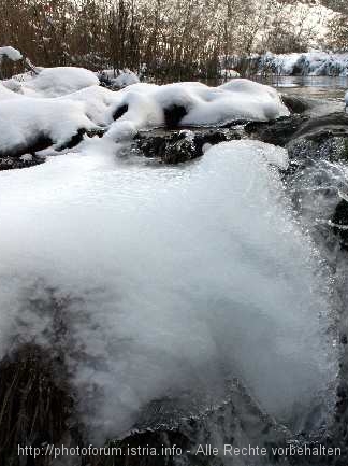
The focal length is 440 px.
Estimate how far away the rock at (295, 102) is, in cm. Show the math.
Opposite edges: (282, 101), (310, 106)
True span ≈ 20.0 cm
Span in pixels = √((310 − 282)² + (106 − 101)²) = 28 px
Distance from the camera = focal length × true span / span in pixels = 440 × 20.0 / 28 = 314.3 cm
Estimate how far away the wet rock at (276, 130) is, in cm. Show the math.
Opposite edges: (245, 131), (308, 119)
True span ≈ 30.9 cm
Span in pixels = √((308 − 245)² + (131 − 119)²) = 64 px
Distance from the camera = focal length × true span / span in pixels = 440 × 30.9 / 64 = 212.4 cm
